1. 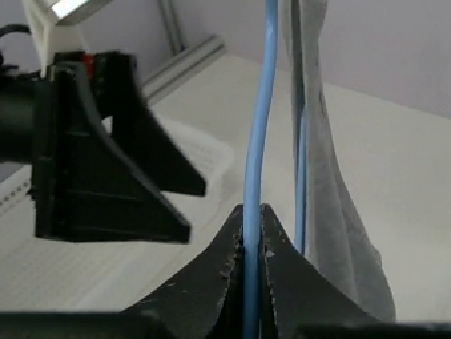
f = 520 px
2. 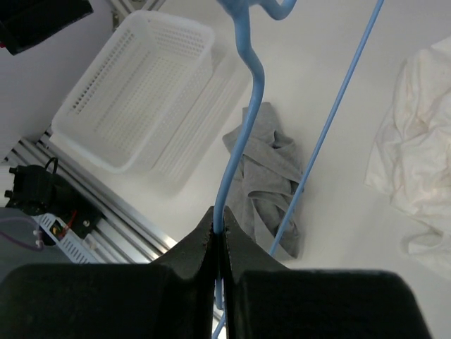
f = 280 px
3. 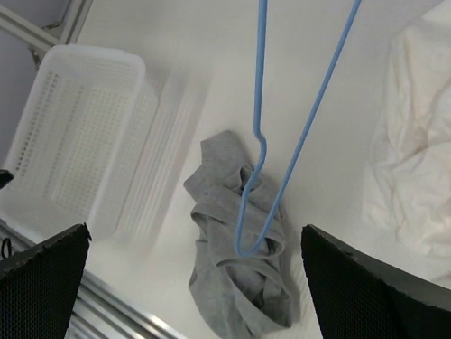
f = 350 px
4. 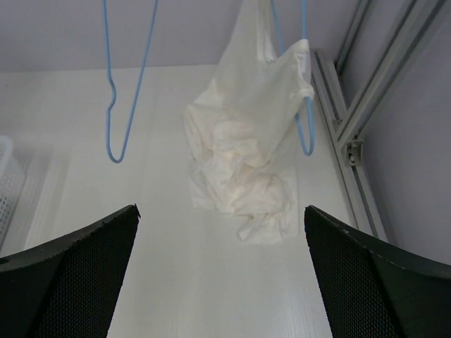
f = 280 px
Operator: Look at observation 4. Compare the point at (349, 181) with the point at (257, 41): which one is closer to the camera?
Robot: the point at (257, 41)
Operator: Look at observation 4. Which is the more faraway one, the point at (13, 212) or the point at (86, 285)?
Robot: the point at (13, 212)
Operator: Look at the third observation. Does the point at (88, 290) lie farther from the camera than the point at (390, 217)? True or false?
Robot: true
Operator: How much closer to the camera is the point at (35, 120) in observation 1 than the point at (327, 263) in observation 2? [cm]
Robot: 15.1 cm
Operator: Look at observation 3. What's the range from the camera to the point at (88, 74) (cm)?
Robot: 69.5 cm
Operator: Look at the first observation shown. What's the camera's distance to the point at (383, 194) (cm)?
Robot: 72.6 cm
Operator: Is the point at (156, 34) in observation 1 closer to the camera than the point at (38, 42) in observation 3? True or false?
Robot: false
